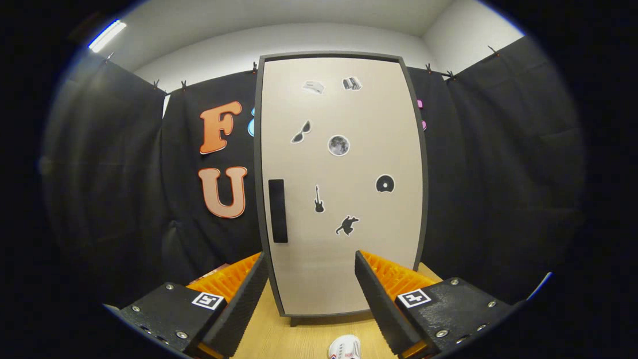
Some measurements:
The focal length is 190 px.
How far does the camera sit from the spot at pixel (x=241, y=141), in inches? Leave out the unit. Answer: 37.0
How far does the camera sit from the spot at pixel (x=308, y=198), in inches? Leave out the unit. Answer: 15.1
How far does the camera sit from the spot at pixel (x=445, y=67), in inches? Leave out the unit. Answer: 39.4
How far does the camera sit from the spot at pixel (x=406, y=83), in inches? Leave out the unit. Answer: 15.2
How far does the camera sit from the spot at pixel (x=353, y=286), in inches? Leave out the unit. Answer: 15.5
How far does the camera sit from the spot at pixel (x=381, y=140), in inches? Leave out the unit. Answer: 15.2
